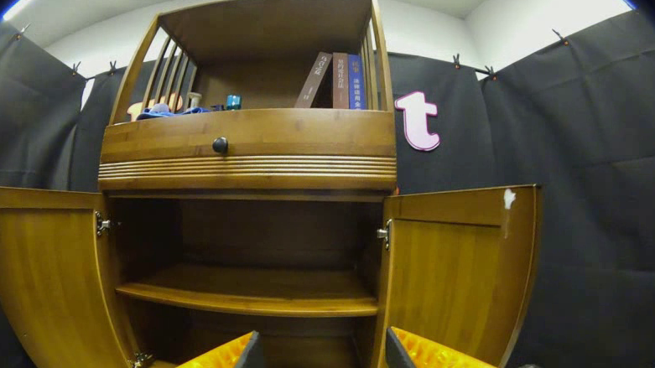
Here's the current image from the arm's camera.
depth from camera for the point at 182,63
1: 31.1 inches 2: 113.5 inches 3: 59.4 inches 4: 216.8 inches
1
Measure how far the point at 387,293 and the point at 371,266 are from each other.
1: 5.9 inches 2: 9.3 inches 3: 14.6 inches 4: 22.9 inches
1
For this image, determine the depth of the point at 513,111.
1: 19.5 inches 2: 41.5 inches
2
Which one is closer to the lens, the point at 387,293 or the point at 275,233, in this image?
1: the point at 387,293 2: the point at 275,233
1
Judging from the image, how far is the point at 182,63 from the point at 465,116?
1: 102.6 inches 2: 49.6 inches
2
